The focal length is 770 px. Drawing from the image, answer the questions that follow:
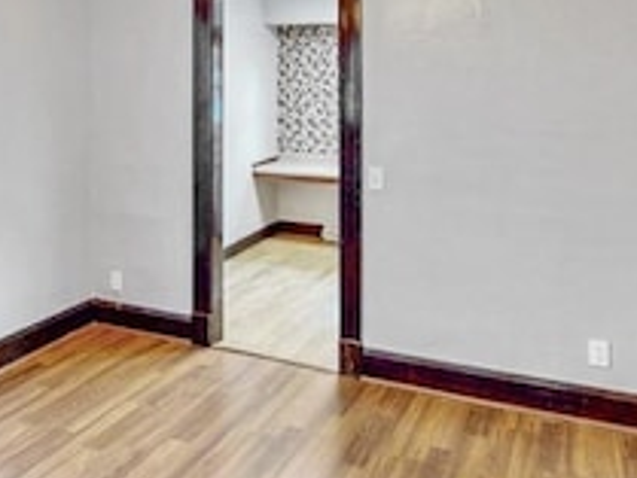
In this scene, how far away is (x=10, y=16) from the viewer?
3.87 meters

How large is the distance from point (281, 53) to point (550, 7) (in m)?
4.63

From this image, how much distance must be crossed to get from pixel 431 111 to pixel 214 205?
138 cm

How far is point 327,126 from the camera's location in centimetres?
787

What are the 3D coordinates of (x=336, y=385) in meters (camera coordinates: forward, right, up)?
(4.15, 0.06, -0.73)

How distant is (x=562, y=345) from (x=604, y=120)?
1.07m

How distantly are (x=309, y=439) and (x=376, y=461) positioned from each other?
32 cm

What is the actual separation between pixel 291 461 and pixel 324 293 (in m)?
2.64

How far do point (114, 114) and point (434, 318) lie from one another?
225 cm

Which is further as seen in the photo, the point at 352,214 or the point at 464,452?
the point at 352,214

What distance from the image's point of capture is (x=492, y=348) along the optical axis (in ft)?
13.1

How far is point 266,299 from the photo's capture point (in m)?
5.71

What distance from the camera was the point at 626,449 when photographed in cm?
359

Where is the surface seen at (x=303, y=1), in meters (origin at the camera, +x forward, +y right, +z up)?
(7.17, -0.18, 2.29)

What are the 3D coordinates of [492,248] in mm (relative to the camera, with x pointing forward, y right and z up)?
(3928, 818, -19)

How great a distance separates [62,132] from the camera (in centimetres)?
442

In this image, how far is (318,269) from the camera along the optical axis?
6641 millimetres

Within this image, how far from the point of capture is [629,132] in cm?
361

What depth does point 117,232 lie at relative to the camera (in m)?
4.74
